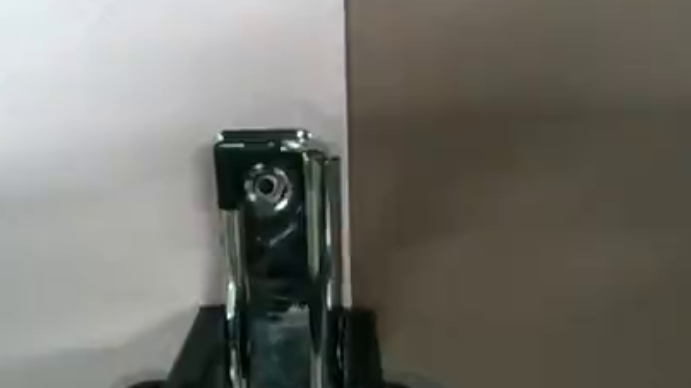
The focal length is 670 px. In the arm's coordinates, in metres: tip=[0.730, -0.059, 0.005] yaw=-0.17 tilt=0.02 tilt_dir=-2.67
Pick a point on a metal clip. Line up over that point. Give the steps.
Metal clip: at (274, 291)
Spot straight below the gripper: (289, 344)
Error right in the picture ≈ -0.002 m
Error up in the picture ≈ 0.018 m
Picture right, in the arm's axes = (cos(yaw), sin(yaw)) = (cos(-0.17), sin(-0.17)) = (0.986, -0.169)
Picture up, in the arm's axes = (-sin(yaw), cos(yaw)) = (0.169, 0.986)
Move = error right * picture right + error up * picture up = -0.002 * (0.986, -0.169) + 0.018 * (0.169, 0.986) = (0.001, 0.018) m
Goal = tip + move = (0.730, -0.059) + (0.001, 0.018) = (0.731, -0.041) m
Distance to move = sqrt(0.001^2 + 0.018^2) = 0.018 m
Lined up before the move (within 0.02 m)? 0.018 < 0.02, so yes
